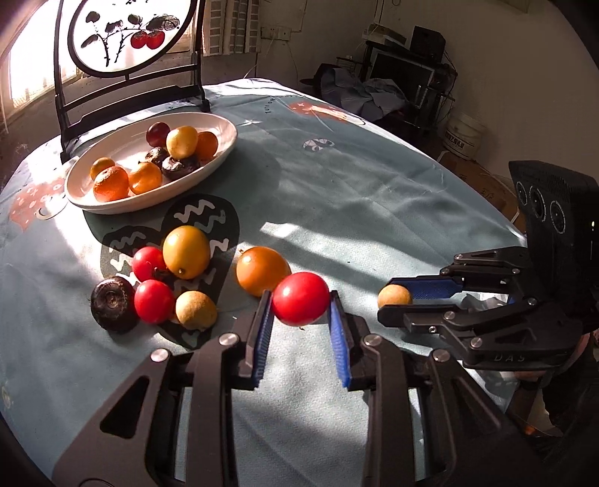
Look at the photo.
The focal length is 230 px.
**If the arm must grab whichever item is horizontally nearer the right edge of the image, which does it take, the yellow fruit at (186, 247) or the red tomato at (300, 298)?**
The red tomato.

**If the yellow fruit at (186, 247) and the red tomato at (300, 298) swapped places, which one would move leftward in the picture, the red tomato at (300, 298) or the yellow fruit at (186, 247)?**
The red tomato.

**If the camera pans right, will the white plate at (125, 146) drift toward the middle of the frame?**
No.

